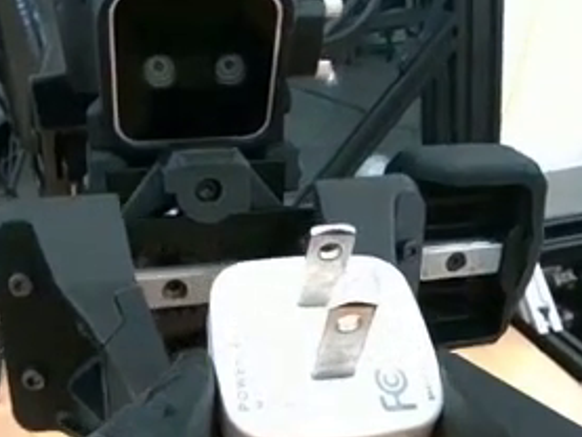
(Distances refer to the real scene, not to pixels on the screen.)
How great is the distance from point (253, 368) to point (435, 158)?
0.381ft

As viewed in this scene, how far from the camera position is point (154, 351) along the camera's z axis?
0.421 feet

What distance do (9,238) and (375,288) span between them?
86 mm

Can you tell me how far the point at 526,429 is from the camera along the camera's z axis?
0.251ft

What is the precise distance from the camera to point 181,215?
7.20 inches

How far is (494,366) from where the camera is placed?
1.661 ft

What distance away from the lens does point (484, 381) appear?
0.093 meters

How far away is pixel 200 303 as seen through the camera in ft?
0.592

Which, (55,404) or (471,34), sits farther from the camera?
(471,34)

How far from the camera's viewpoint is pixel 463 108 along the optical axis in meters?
0.587

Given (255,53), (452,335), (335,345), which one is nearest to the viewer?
(335,345)

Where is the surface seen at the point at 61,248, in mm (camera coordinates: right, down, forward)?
(-50, 7, 146)

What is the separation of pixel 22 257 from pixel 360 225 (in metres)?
0.079

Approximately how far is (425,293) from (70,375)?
0.111m

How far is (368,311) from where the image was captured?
0.094 meters

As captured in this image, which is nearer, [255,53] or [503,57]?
[255,53]

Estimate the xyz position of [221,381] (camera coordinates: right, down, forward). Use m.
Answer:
(-0.010, 0.022, 0.092)

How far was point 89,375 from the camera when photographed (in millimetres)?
155

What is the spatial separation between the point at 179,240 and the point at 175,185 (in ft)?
0.049

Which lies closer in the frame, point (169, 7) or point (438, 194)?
point (169, 7)

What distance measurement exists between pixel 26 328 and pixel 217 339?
7.5 centimetres

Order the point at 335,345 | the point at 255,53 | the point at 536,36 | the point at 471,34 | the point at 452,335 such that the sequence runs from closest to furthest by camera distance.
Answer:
the point at 335,345
the point at 255,53
the point at 452,335
the point at 471,34
the point at 536,36

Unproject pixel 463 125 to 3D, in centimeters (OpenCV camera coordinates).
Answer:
(14.4, -7.8, 59.2)
